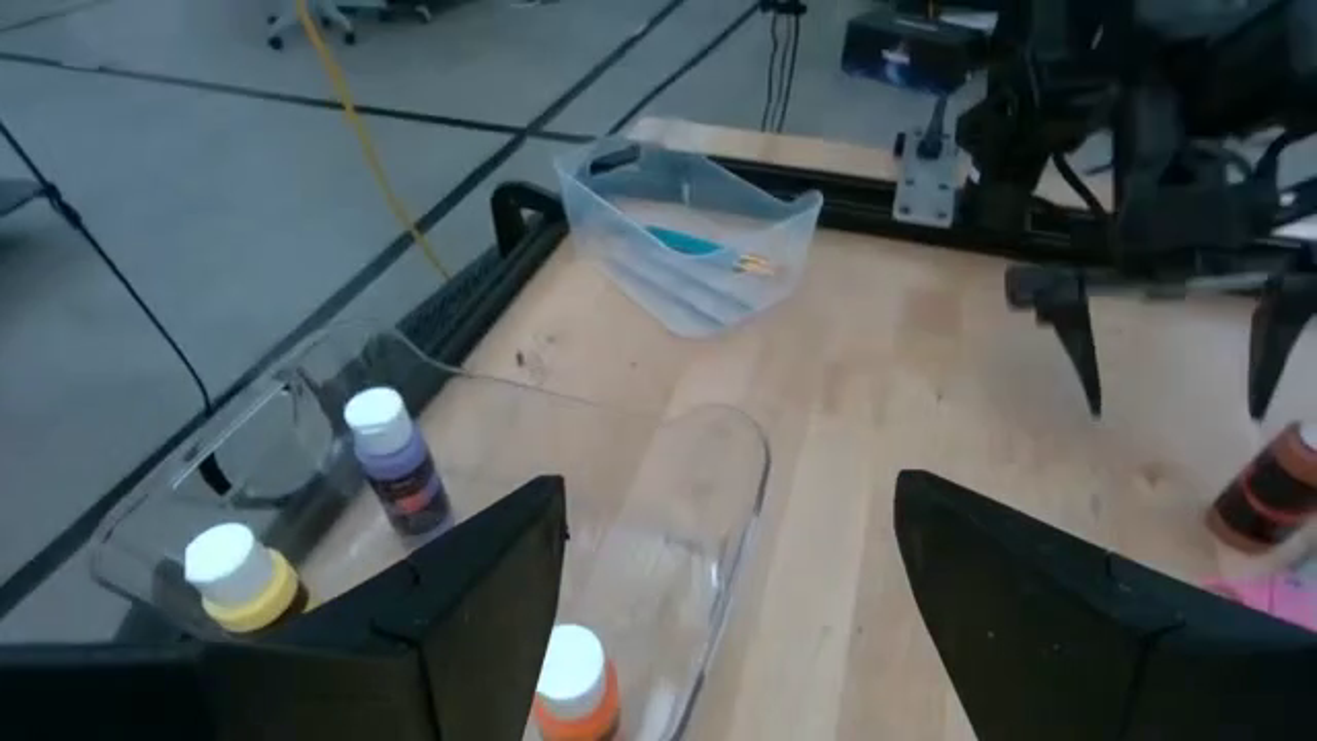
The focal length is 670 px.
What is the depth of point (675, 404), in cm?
46.0
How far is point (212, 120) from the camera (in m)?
2.79
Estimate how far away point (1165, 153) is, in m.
0.36
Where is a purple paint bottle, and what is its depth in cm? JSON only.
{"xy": [396, 460], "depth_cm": 32.8}
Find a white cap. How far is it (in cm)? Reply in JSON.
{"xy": [377, 418], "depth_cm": 31.7}
